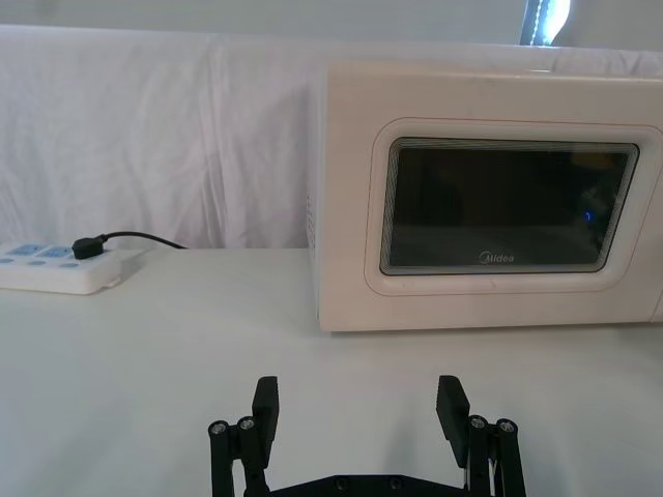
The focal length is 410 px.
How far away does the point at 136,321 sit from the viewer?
0.42 meters

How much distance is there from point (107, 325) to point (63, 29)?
43.7cm

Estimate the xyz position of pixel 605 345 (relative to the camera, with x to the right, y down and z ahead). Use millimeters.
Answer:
(268, 97, 403)

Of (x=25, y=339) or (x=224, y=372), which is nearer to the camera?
(x=224, y=372)

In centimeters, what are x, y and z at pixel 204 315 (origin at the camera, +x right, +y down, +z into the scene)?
(-13.9, 7.2, 43.8)

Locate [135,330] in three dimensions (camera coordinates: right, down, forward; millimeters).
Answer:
(-199, 83, 407)

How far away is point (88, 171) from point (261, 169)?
0.26 m

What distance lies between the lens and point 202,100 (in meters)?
0.60

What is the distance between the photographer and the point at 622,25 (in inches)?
33.43

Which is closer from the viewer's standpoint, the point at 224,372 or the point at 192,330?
the point at 224,372

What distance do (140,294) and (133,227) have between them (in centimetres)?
21.5

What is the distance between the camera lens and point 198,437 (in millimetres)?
284

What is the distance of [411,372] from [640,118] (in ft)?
0.95

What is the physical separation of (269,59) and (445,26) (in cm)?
43.5

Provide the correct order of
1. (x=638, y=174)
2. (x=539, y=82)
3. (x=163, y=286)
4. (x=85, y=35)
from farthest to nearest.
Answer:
(x=85, y=35)
(x=163, y=286)
(x=638, y=174)
(x=539, y=82)

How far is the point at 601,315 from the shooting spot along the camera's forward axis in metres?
0.42

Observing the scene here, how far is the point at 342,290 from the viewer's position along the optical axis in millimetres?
372

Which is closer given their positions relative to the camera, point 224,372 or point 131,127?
point 224,372

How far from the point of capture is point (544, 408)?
0.32 metres

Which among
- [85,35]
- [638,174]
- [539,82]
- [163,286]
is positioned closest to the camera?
[539,82]

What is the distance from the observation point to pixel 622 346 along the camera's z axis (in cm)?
40.2

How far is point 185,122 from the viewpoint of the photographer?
2.006ft

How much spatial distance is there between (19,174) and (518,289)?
2.307ft
